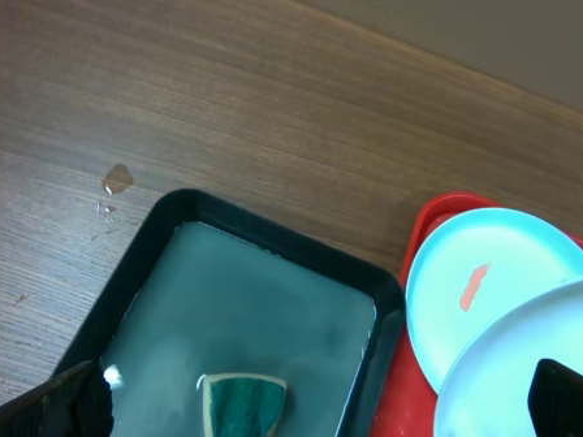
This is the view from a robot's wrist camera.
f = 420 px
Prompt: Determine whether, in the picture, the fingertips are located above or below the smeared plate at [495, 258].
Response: Below

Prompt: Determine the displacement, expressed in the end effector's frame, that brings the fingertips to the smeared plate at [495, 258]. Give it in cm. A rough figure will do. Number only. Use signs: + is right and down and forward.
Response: [15, 10, 24]

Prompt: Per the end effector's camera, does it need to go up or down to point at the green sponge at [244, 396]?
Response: down

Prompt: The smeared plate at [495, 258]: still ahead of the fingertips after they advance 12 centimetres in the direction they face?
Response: Yes

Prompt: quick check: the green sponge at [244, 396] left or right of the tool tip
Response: left

